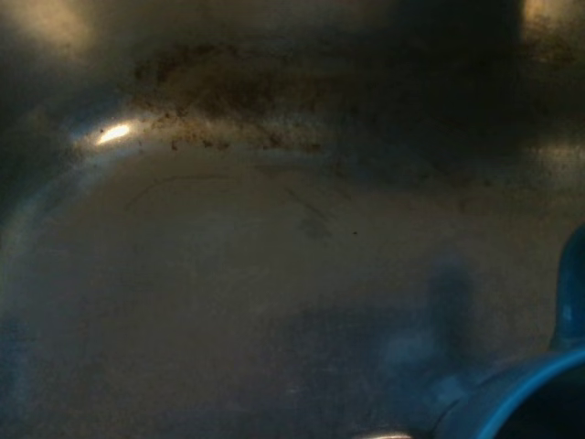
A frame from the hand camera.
**Question:** Determine the distance from the dull steel basin floor at pixel column 275, row 273 to the point at column 259, row 373. Report lengths in centimetres. Tell me briefly. (Use "absent" if it's out of view.)
**Answer:** Roughly 3.5 cm.

**Question:** What distance separates the point at column 80, row 81 from the camera (centimetres)? Tell me briefly.
**Answer:** Approximately 18.9 cm.

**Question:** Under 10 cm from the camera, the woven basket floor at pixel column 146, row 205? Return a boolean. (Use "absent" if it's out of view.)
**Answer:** absent

